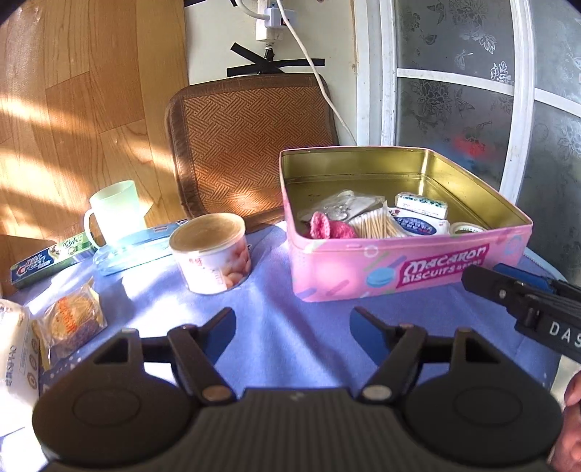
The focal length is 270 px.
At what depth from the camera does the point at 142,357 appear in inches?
2.77

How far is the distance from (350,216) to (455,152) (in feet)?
1.218

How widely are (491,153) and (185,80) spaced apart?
0.612 metres

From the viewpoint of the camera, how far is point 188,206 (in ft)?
1.533

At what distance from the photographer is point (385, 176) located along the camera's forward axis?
1.690 ft

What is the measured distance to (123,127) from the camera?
1.208ft

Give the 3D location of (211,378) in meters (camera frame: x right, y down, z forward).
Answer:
(-0.023, 0.035, 0.065)

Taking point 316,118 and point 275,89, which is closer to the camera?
point 275,89

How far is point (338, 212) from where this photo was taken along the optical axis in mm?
349

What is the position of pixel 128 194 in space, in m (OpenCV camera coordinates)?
(-0.252, -0.082, 0.343)

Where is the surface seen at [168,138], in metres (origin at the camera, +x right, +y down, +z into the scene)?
(-0.227, -0.196, 0.411)

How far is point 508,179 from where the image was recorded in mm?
374

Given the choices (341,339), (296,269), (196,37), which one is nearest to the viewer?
(341,339)

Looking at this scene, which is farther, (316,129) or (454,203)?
(316,129)

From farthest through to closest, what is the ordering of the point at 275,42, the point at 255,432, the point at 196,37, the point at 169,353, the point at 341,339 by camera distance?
1. the point at 275,42
2. the point at 196,37
3. the point at 341,339
4. the point at 169,353
5. the point at 255,432

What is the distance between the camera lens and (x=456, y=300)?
0.246 metres

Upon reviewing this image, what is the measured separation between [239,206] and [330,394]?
0.422m

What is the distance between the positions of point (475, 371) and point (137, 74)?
541 mm

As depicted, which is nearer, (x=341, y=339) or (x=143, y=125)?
(x=341, y=339)

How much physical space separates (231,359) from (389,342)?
0.492ft

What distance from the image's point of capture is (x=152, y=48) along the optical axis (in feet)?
1.046

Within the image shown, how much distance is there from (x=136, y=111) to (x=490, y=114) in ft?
2.196

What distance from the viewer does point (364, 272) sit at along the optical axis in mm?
240
